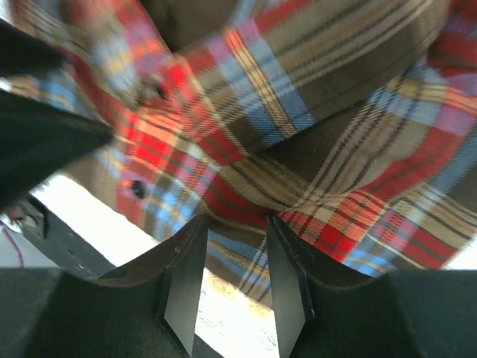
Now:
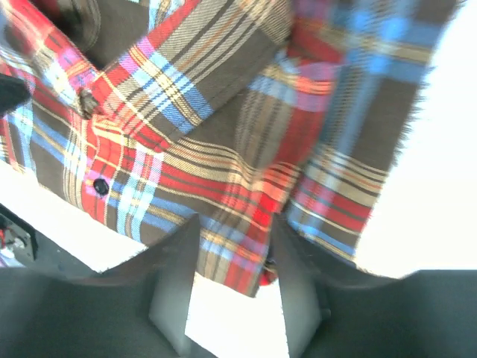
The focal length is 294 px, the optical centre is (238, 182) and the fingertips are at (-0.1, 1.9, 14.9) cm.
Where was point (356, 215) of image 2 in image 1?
[437, 254]
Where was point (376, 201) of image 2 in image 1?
[467, 244]
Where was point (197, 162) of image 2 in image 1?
[257, 181]
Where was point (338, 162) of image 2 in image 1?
[431, 199]
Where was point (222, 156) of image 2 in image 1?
[293, 180]
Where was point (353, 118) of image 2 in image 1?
[467, 159]
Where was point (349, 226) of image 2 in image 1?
[425, 263]
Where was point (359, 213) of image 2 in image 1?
[441, 252]
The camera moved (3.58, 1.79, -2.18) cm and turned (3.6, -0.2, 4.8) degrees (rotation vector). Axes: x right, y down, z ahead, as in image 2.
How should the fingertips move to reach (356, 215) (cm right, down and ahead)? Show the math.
Same point in image 1: (437, 254)
Lens distortion: small
Without the rotation = (437, 254) rotated by (-3.6, 0.2, -4.8) degrees = (448, 257)
Disparity in x = 448 - 356 = 92 px
Pixels from centre = 448 - 238 = 210 px
Depth = (focal length * move right - pixels from centre * move ahead) / disparity = (294 * 3.58 - 210 * (-2.18)) / 92 = (1052.52 - (-457.8)) / 92 = 1510.32 / 92 = 16.4 cm
Right of the camera = (x - centre x) * depth / focal length = (356 - 238) * 16.4 / 294 = 6.6 cm
Down from the camera = (y - centre y) * depth / focal length = (215 - 182) * 16.4 / 294 = 1.8 cm
From the fingertips = (right, down, depth) - fingertips = (6.6, 1.8, 16.4) - (-0.1, 1.9, 14.9) = (6.7, -0.1, 1.5) cm
Would the fingertips close on that exact spot? no
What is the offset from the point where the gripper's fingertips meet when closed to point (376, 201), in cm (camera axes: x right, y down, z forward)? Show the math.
Same point in image 1: (467, 244)
Lens distortion: small
Without the rotation = (467, 244) rotated by (-3.6, 0.2, -4.8) degrees = (477, 244)
Disparity in x = 477 - 376 = 101 px
Pixels from centre = 477 - 238 = 239 px
Depth = (focal length * move right - pixels from centre * move ahead) / disparity = (294 * 3.58 - 239 * (-2.18)) / 101 = (1052.52 - (-521.02)) / 101 = 1573.54 / 101 = 15.6 cm
Right of the camera = (x - centre x) * depth / focal length = (376 - 238) * 15.6 / 294 = 7.3 cm
Down from the camera = (y - centre y) * depth / focal length = (201 - 182) * 15.6 / 294 = 1.0 cm
From the fingertips = (right, down, depth) - fingertips = (7.3, 1.0, 15.6) - (-0.1, 1.9, 14.9) = (7.4, -0.9, 0.7) cm
Would the fingertips close on that exact spot? no
